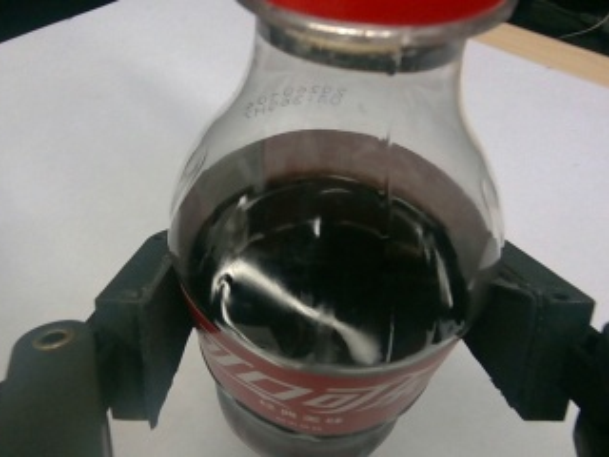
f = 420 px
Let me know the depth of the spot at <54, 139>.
approx. 0.30m

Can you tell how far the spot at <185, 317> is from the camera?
approx. 0.09m

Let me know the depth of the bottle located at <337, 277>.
approx. 0.07m

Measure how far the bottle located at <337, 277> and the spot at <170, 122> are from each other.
approx. 0.28m

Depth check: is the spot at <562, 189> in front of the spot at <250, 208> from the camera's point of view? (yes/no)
no

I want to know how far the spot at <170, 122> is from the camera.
approx. 0.31m

